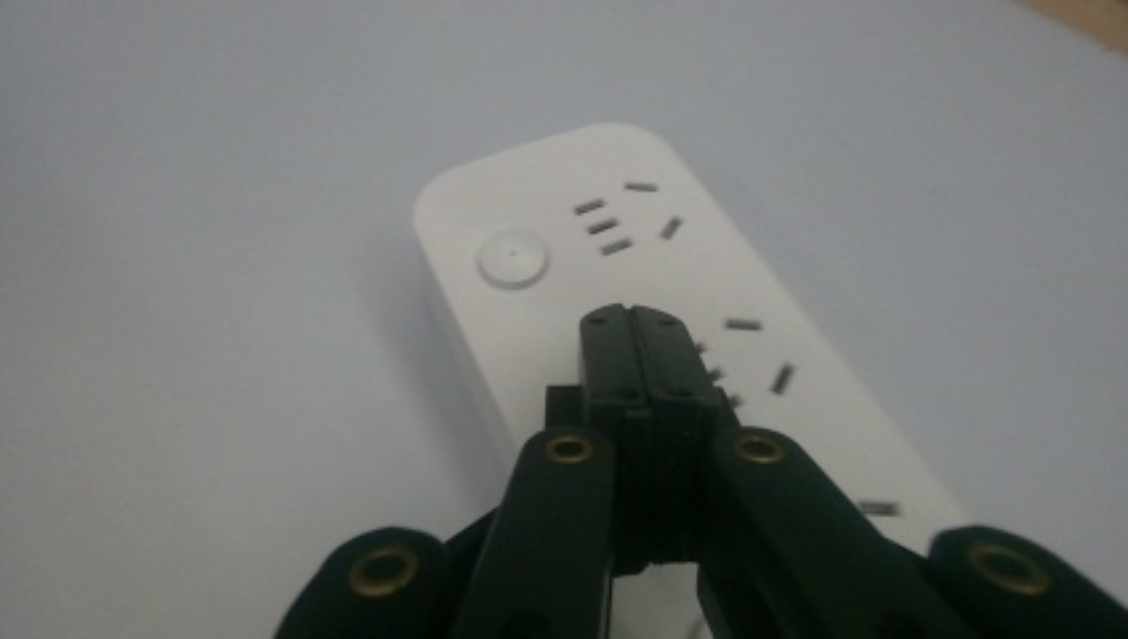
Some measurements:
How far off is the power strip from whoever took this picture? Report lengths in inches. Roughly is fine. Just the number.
5
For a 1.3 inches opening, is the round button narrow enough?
yes
